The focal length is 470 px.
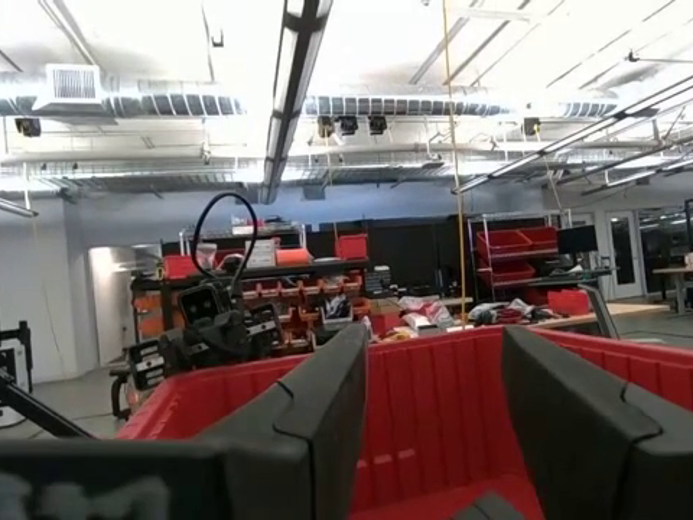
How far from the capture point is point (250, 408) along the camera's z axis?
2.63 inches

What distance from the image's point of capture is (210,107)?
13.239 feet

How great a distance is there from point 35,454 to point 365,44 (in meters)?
4.05

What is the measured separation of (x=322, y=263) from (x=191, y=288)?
1816 millimetres

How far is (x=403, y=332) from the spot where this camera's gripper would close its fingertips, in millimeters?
2587

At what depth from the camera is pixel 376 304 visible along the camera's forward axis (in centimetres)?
278.6

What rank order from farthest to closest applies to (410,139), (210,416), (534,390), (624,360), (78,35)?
(410,139) → (78,35) → (210,416) → (624,360) → (534,390)

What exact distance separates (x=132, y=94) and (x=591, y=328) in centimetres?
372.0

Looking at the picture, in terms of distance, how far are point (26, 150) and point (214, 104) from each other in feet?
7.03

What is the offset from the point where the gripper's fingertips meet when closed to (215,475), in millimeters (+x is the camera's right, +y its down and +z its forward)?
(-30, -4, -72)

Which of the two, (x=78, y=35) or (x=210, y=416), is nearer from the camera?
(x=210, y=416)

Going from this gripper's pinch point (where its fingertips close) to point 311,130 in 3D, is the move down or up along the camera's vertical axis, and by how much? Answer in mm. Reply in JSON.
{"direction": "up", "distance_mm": 1378}

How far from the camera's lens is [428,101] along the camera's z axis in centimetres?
428.6

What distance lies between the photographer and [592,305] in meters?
2.47

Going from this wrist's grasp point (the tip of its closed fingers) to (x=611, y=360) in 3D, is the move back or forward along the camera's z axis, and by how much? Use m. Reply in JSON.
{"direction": "forward", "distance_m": 0.310}

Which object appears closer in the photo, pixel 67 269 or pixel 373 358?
pixel 373 358

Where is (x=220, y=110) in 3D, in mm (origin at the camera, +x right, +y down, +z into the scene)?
(-1055, -1262, 4076)

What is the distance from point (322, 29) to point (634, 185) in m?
4.92

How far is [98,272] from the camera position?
567.0cm

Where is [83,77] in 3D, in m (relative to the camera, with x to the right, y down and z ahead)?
(-1.999, -1.394, 3.758)

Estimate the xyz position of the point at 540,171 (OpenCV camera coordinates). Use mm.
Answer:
(2420, -1104, 5647)

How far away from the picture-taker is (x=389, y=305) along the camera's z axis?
294.1 centimetres

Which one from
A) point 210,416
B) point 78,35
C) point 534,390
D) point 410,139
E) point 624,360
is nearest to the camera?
point 534,390

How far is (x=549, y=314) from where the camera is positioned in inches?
107.30

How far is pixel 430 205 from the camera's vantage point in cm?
566.6

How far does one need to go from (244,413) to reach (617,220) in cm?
639.0

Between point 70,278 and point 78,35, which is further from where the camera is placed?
point 70,278
